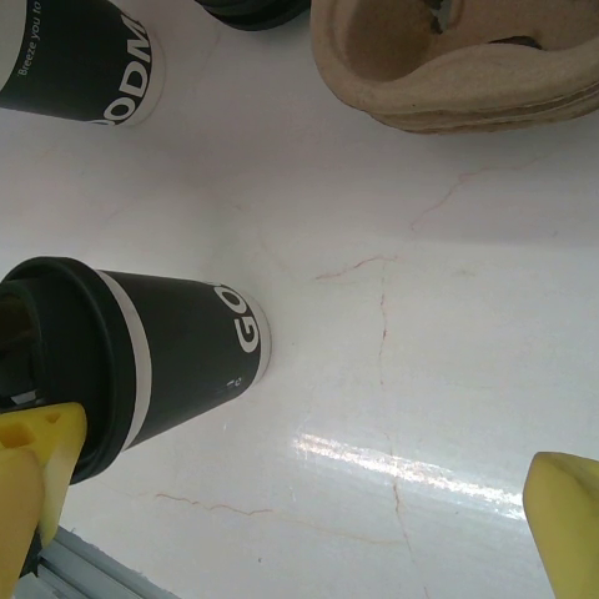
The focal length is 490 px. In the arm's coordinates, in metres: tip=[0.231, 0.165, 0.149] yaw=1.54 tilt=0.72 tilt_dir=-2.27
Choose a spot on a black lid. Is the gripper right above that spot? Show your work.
Black lid: at (48, 337)
Going straight down, the gripper lands at: (465, 368)
Error right in the picture ≈ -0.100 m
Error up in the picture ≈ 0.018 m
Picture right, in the arm's axes = (cos(yaw), sin(yaw)) = (cos(1.54), sin(1.54)) = (0.031, 1.000)
Picture up, in the arm's axes = (-sin(yaw), cos(yaw)) = (-1.000, 0.031)
Move = error right × picture right + error up × picture up = -0.100 × (0.031, 1.000) + 0.018 × (-1.000, 0.031) = (-0.021, -0.099) m
New position = tip + move = (0.231, 0.165) + (-0.021, -0.099) = (0.210, 0.066) m
Length of the move = √((-0.021)² + (-0.099)²) = 0.101 m
Lined up (within 0.02 m)? 0.101 ≥ 0.02, so no
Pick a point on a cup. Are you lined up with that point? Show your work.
Cup: at (147, 350)
Going straight down, the gripper lands at: (465, 368)
Error right in the picture ≈ -0.088 m
Error up in the picture ≈ 0.011 m
Picture right, in the arm's axes = (cos(yaw), sin(yaw)) = (cos(1.54), sin(1.54)) = (0.031, 1.000)
Picture up, in the arm's axes = (-sin(yaw), cos(yaw)) = (-1.000, 0.031)
Move = error right × picture right + error up × picture up = -0.088 × (0.031, 1.000) + 0.011 × (-1.000, 0.031) = (-0.014, -0.088) m
New position = tip + move = (0.231, 0.165) + (-0.014, -0.088) = (0.217, 0.077) m
Length of the move = √((-0.014)² + (-0.088)²) = 0.089 m
Lined up (within 0.02 m)? 0.089 ≥ 0.02, so no
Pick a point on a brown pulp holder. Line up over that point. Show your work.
Brown pulp holder: at (419, 80)
Going straight down, the gripper lands at: (465, 368)
Error right in the picture ≈ 0.002 m
Error up in the picture ≈ 0.096 m
Picture right, in the arm's axes = (cos(yaw), sin(yaw)) = (cos(1.54), sin(1.54)) = (0.031, 1.000)
Picture up, in the arm's axes = (-sin(yaw), cos(yaw)) = (-1.000, 0.031)
Move = error right × picture right + error up × picture up = 0.002 × (0.031, 1.000) + 0.096 × (-1.000, 0.031) = (-0.096, 0.005) m
New position = tip + move = (0.231, 0.165) + (-0.096, 0.005) = (0.135, 0.170) m
Length of the move = √((-0.096)² + 0.005²) = 0.096 m
Lined up to begin with (within 0.02 m)? 0.096 ≥ 0.02, so no
